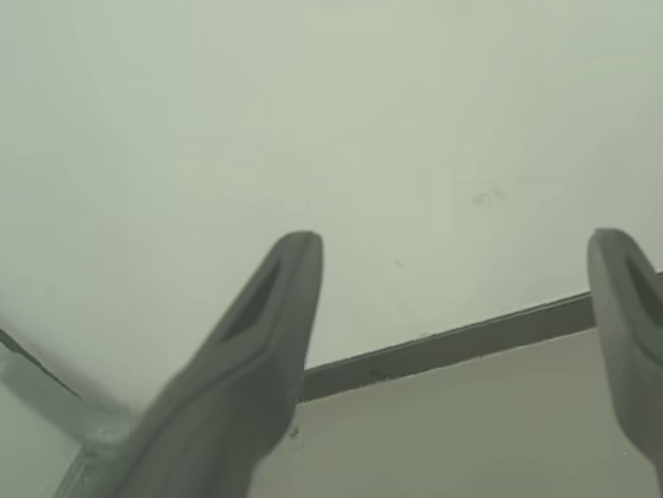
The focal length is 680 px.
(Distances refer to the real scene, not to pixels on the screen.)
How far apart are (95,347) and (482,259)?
21.26 inches

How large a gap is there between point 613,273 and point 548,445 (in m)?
0.625

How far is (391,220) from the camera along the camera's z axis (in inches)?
27.65

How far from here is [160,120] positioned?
0.697 metres

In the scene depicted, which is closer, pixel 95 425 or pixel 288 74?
pixel 288 74

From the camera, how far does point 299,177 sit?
2.288ft

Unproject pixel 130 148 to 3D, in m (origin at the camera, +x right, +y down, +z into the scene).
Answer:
(-0.198, -0.102, 0.730)

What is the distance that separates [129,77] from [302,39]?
0.584ft

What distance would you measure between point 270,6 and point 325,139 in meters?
0.132

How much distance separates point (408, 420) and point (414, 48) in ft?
1.445

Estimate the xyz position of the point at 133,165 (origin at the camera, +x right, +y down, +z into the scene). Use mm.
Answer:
(-199, -87, 744)

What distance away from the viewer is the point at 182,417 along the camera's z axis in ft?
0.269

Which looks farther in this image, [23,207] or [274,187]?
[23,207]

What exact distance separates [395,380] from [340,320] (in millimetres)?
117

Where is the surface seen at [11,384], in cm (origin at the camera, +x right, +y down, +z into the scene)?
(-39.9, 17.2, 95.4)

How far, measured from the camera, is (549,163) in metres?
0.608

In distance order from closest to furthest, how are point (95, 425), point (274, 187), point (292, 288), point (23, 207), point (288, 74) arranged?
1. point (292, 288)
2. point (288, 74)
3. point (274, 187)
4. point (23, 207)
5. point (95, 425)

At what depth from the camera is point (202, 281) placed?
2.730ft

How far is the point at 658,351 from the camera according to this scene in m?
0.079

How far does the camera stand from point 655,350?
0.261ft

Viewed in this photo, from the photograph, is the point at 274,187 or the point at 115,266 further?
the point at 115,266

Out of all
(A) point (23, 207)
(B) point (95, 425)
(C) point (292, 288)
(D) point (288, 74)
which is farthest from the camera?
(B) point (95, 425)

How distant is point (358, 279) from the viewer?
2.524ft
